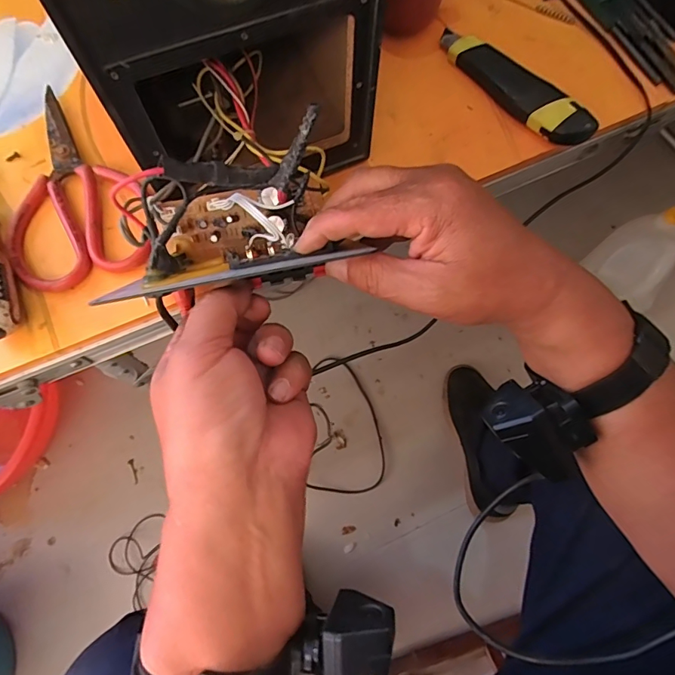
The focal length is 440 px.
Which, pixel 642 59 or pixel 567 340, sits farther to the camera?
pixel 642 59

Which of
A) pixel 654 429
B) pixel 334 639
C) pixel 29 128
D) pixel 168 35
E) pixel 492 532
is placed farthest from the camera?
pixel 492 532

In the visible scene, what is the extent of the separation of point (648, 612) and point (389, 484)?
504 mm

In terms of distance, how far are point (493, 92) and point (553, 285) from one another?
0.803ft

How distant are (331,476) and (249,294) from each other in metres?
0.613

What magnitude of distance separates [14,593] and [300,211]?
2.812 ft

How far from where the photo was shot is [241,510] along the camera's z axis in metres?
0.198

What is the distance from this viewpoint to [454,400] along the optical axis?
79.0cm

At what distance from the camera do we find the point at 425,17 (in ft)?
1.305

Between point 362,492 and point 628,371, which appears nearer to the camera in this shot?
point 628,371

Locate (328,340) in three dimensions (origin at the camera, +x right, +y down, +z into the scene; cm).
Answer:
(-1.7, 0.6, 80.9)

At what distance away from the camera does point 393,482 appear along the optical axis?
31.42 inches

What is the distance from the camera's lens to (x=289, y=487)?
214 mm

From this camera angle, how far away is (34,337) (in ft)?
1.028

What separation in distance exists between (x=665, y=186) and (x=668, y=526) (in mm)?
1049

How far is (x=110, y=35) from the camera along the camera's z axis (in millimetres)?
206

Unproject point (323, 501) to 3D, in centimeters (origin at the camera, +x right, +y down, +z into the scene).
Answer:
(-2.5, 29.1, 77.7)

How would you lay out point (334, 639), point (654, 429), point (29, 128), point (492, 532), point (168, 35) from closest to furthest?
1. point (334, 639)
2. point (168, 35)
3. point (654, 429)
4. point (29, 128)
5. point (492, 532)

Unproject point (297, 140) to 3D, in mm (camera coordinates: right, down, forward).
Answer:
(-22, -107, 238)

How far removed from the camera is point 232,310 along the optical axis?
227mm

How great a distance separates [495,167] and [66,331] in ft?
1.180

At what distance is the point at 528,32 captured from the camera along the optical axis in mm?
411

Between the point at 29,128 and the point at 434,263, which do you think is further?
the point at 29,128
